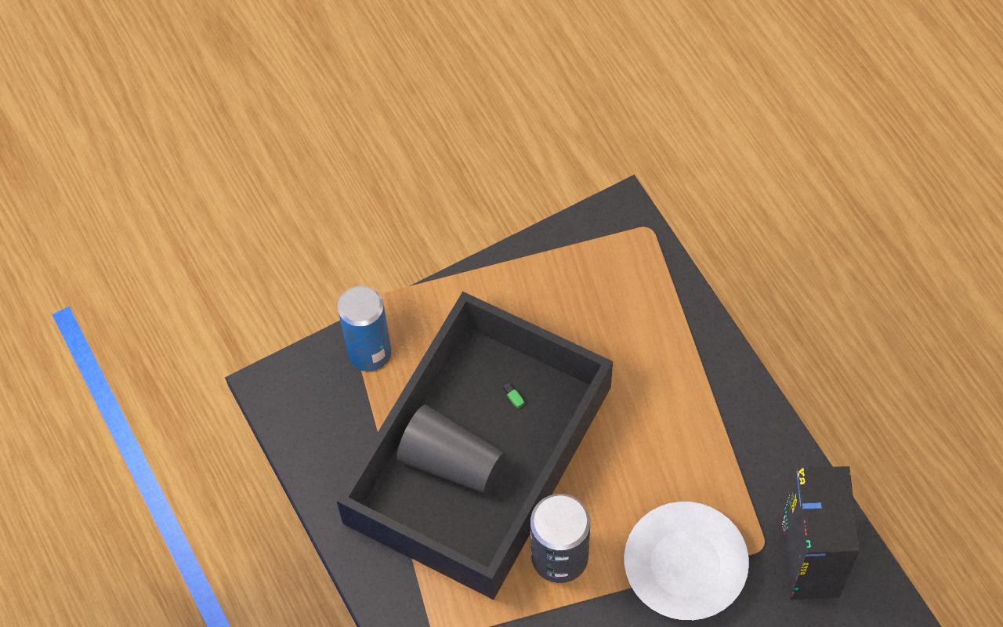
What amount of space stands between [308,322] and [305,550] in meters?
0.391

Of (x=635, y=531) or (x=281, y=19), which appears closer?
(x=635, y=531)

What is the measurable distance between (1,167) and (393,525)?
4.633 feet

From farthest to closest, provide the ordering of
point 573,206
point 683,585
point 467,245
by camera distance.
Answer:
point 467,245, point 573,206, point 683,585

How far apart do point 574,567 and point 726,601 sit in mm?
177

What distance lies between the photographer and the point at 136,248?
3175mm

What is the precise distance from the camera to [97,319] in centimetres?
311.8

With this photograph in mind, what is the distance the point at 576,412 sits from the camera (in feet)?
7.225

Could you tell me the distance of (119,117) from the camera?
329.0 cm

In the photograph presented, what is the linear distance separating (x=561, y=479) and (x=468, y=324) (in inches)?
8.95

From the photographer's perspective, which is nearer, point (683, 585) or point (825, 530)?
point (825, 530)

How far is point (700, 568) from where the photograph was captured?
2190mm

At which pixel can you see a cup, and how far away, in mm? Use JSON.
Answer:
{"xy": [449, 451], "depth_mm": 2190}

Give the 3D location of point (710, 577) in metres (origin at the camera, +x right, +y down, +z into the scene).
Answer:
(0.239, 0.302, 2.185)

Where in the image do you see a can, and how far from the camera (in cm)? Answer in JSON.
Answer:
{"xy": [364, 327], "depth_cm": 220.2}

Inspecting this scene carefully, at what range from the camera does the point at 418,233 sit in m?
3.176

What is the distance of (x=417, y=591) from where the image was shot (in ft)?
7.190

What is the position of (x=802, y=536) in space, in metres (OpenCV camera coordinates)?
(0.325, 0.241, 2.064)

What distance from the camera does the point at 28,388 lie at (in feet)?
10.057
